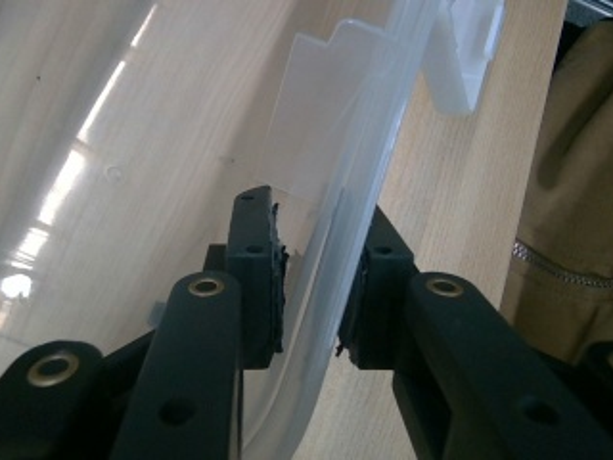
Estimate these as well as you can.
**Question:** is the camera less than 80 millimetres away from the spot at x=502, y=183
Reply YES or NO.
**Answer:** NO

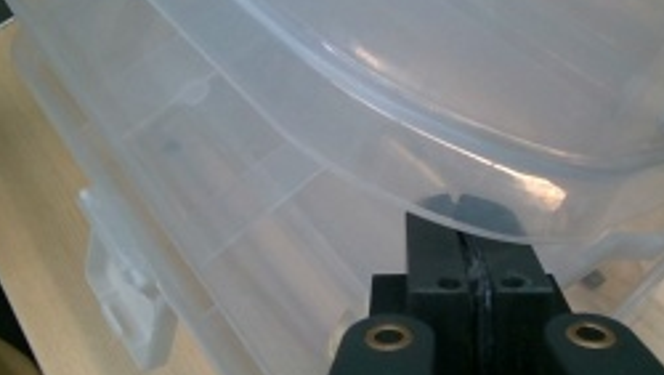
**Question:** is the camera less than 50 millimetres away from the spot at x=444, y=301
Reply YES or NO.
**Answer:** NO

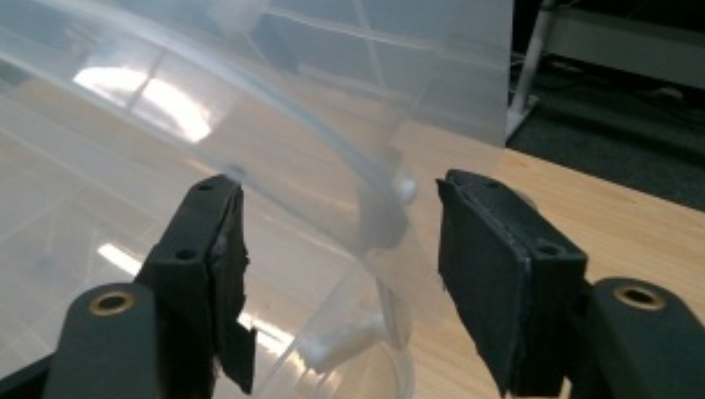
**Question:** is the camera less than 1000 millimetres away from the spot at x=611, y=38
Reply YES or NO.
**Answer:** NO

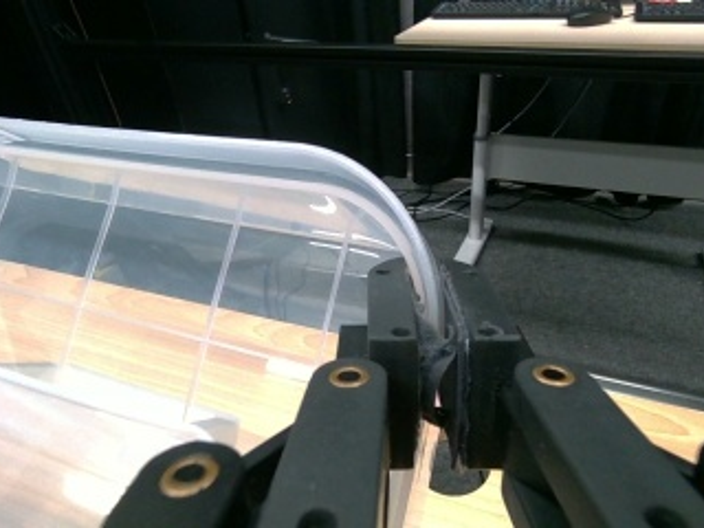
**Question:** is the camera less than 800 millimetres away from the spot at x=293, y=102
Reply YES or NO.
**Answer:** NO

